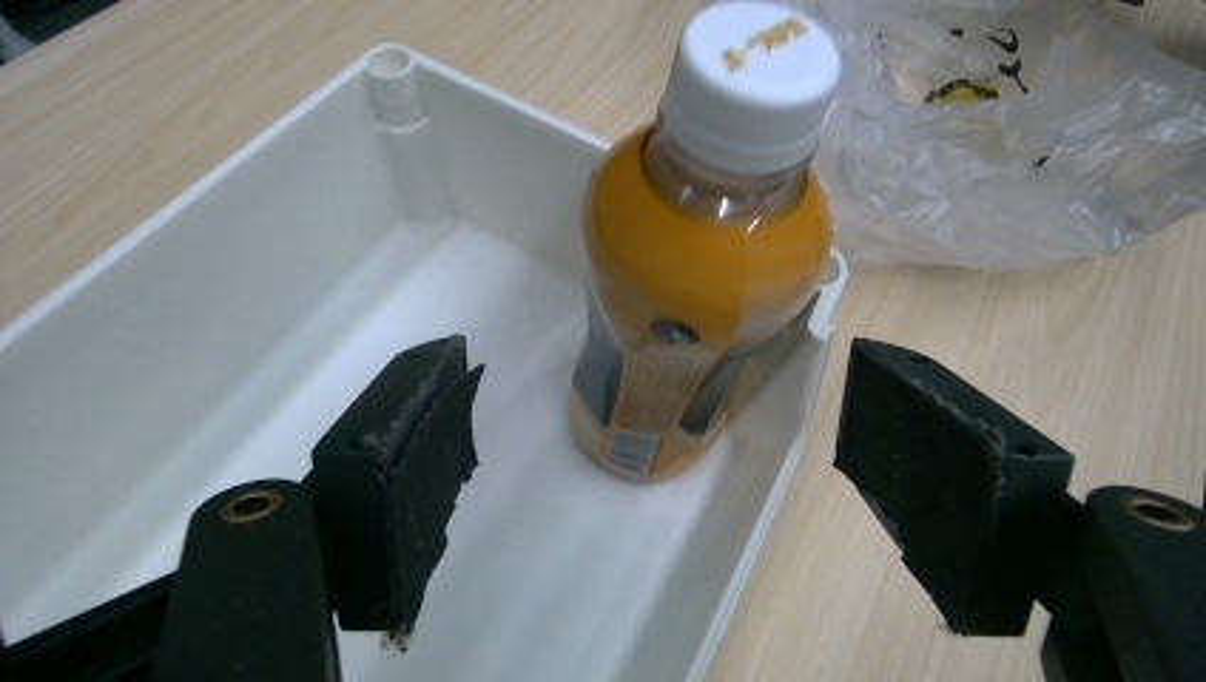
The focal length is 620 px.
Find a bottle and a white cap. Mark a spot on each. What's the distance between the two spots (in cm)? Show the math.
Bottle: pixel (706, 208), depth: about 12.4 cm
White cap: pixel (755, 72), depth: about 10.5 cm
Difference in the image plane: about 2.0 cm
Depth difference = 12.4 - 10.5 = 1.9 cm
Straight-line distance = sqrt(difference in the image plane^2 + depth difference^2) = sqrt(2.0^2 + 1.9^2) = 2.8 cm
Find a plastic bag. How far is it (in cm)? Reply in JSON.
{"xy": [1011, 157], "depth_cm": 25.6}
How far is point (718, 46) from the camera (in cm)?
10.7
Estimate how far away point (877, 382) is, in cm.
9.0
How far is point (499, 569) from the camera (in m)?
0.22
